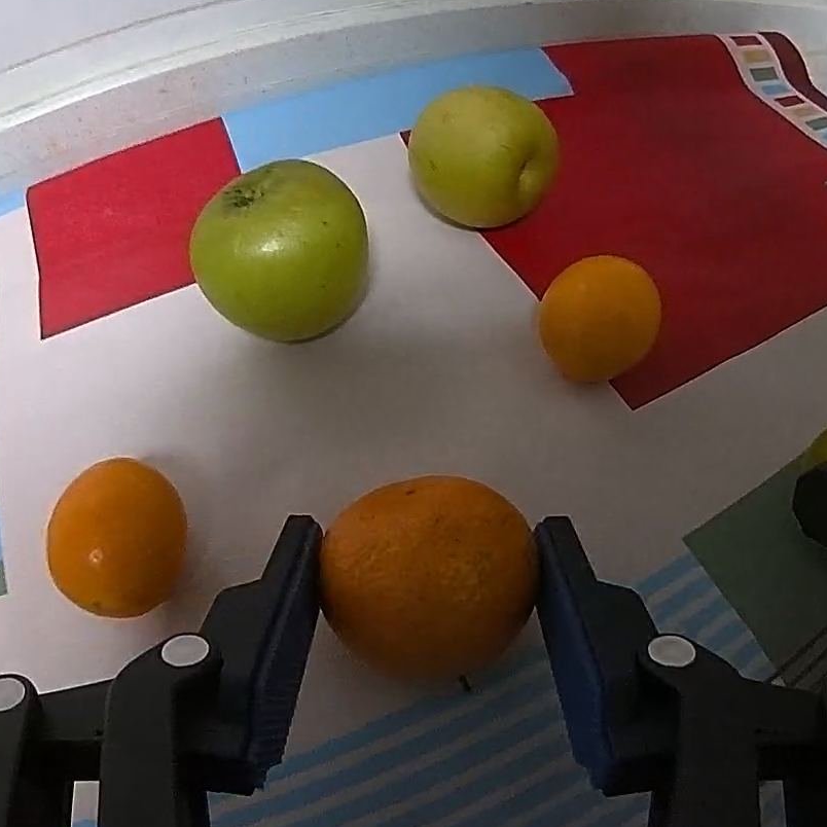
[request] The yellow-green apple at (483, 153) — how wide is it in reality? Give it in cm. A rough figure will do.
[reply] 5 centimetres
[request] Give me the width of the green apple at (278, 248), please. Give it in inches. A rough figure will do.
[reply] 2 inches
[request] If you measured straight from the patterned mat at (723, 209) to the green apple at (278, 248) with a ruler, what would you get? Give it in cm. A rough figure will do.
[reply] 18 centimetres
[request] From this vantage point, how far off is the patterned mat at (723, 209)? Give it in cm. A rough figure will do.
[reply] 23 centimetres
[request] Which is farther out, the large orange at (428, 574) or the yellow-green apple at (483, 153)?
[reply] the yellow-green apple
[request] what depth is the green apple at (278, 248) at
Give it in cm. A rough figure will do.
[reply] 15 centimetres
